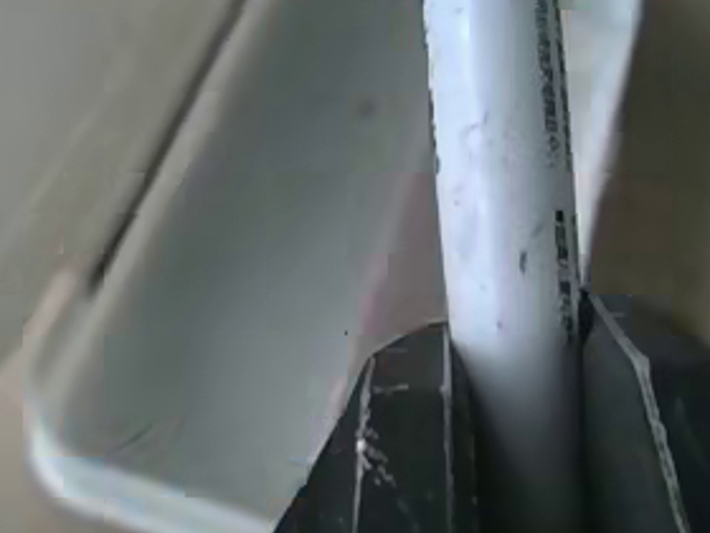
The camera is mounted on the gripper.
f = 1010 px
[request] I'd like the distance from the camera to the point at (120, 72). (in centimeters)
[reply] Approx. 17.8cm.
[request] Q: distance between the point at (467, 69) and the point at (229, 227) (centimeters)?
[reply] Approx. 9.5cm.
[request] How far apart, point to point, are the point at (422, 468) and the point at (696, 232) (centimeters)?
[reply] Approx. 17.2cm.
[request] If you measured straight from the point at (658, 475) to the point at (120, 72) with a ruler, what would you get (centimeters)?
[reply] Approx. 13.6cm.
